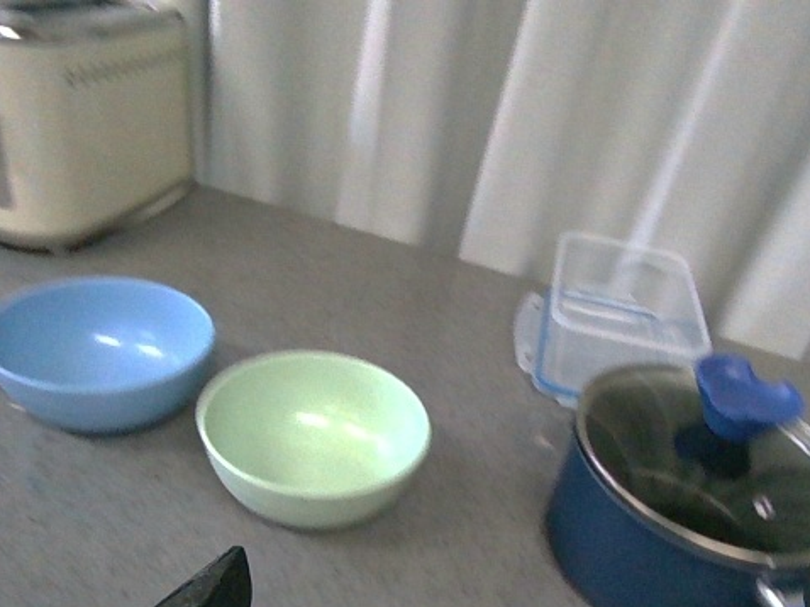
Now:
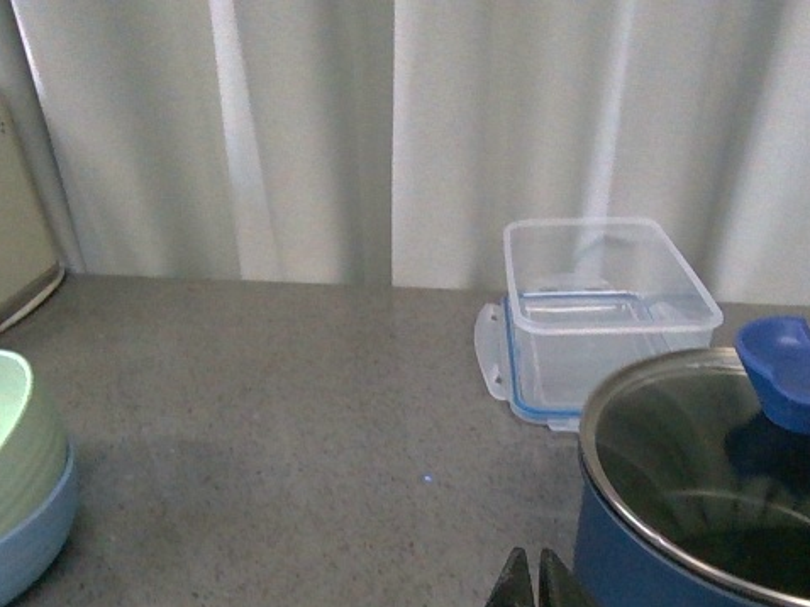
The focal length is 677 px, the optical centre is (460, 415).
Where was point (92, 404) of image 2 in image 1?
[207, 297]
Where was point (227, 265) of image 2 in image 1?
[325, 206]
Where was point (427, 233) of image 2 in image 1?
[498, 222]
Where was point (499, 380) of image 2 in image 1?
[527, 356]
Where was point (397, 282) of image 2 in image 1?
[462, 256]
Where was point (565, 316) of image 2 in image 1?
[593, 318]
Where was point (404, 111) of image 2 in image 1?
[505, 119]
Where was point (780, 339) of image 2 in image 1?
[726, 370]
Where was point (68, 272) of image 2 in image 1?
[195, 182]
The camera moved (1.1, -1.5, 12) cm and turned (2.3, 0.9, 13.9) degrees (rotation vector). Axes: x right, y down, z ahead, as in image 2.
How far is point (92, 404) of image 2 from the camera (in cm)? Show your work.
In image 1: (207, 297)
Lens distortion: small
Without the rotation = (207, 297) rotated by (-2.3, -0.9, -13.9) degrees = (178, 389)
Disparity in x = 178 - 92 = 86 px
Pixels from centre = 178 - 460 = -282 px
Depth = (focal length * move right - pixels from centre * move ahead) / disparity = (677 * 1.1 - (-282) * 12) / 86 = (744.7 - (-3384)) / 86 = 4128.7 / 86 = 48.0 cm
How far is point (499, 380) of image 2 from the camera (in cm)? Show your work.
In image 1: (527, 356)
Lens distortion: small
Without the rotation = (527, 356) rotated by (-2.3, -0.9, -13.9) degrees = (503, 370)
Disparity in y = 370 - 380 = -10 px
Pixels from centre = 370 - 415 = -45 px
Depth = (focal length * move down - pixels from centre * move ahead) / disparity = (677 * (-1.5) - (-45) * 12) / (-10) = (-1015.5 - (-540)) / (-10) = -475.5 / (-10) = 47.5 cm
